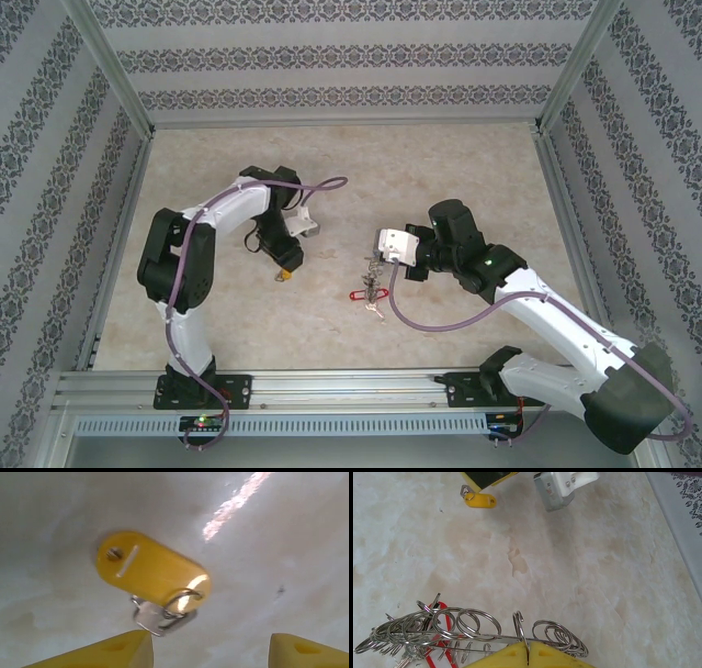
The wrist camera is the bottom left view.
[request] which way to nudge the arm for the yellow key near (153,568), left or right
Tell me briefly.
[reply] Left for the yellow key near (153,568).
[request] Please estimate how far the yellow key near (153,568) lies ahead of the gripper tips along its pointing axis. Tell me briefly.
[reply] 3 centimetres along the approach axis.
